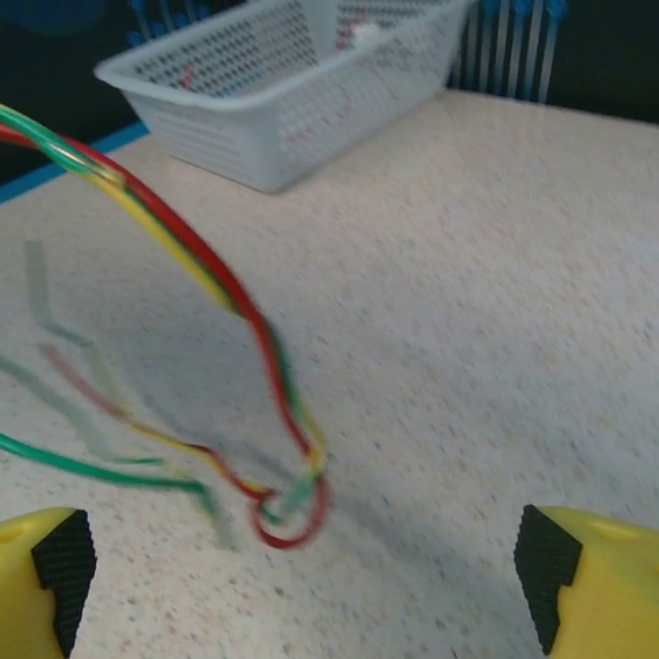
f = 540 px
<question>Is the white basket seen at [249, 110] to the gripper's left or to its right?</question>
<answer>left</answer>
<question>Measured only along the gripper's pointing direction, how far away from the fingertips is the white basket? In inches, please.</question>
<answer>about 14.9 inches</answer>
<question>Please tell me if, in the camera image, the end effector must shift up or down to be aimed at the white basket.</question>
<answer>up</answer>
